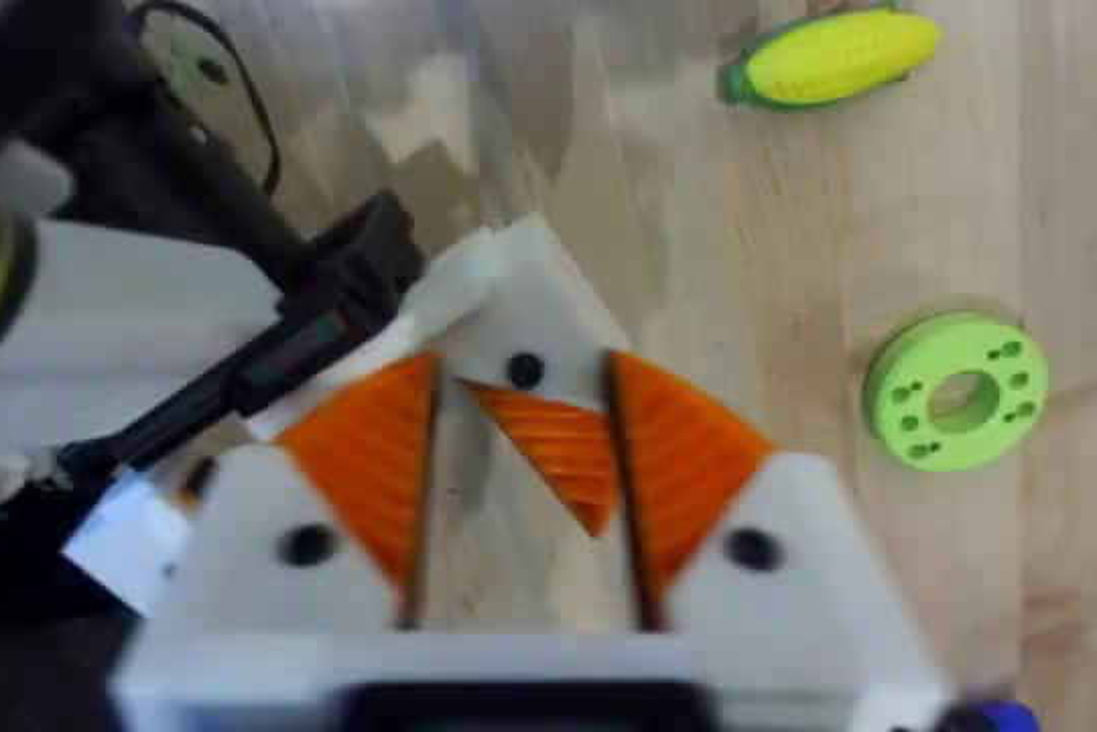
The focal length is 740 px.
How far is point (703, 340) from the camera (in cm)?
39.1
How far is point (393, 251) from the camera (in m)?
0.20
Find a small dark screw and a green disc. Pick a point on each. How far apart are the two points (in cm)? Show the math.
Small dark screw: pixel (305, 547), depth ~ 13.8 cm
Green disc: pixel (955, 385), depth ~ 40.2 cm
Gap in the image plane ~ 27.6 cm
Depth gap = 40.2 - 13.8 = 26.4 cm
Total distance = sqrt(gap in the image plane**2 + depth gap**2) = sqrt(27.6**2 + 26.4**2) = 38.2 cm
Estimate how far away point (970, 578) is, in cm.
46.0
